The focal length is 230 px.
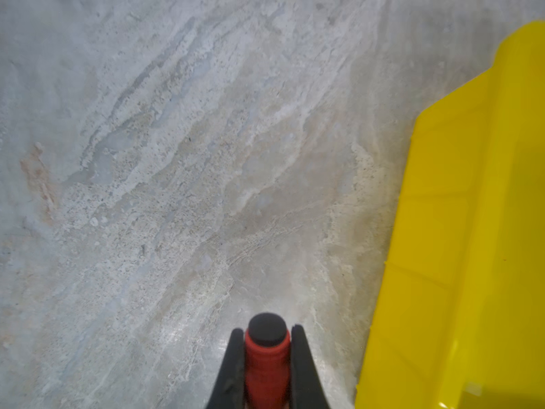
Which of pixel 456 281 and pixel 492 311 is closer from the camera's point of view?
pixel 456 281

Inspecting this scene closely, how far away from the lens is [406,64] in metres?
0.18

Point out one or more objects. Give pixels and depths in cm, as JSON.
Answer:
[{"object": "screwdriver", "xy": [267, 361], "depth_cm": 7.2}]

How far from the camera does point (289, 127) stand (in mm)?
174

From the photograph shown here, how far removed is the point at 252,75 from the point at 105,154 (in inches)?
4.79

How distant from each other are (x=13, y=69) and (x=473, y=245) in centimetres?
30.3

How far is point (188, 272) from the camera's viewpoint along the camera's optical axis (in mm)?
168

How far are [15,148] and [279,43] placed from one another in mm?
207

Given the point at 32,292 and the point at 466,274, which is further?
the point at 32,292

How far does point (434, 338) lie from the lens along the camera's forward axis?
0.361ft

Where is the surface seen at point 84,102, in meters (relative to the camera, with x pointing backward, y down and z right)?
(-0.165, -0.070, -0.138)

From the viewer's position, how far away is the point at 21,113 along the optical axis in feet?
0.53

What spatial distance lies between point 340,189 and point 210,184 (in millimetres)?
98

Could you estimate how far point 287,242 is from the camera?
0.566 feet

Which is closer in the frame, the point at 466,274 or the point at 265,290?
the point at 466,274

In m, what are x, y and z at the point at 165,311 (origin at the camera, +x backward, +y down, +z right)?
(-0.166, 0.075, -0.080)

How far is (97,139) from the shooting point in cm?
16.5

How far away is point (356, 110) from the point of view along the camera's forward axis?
17.7cm
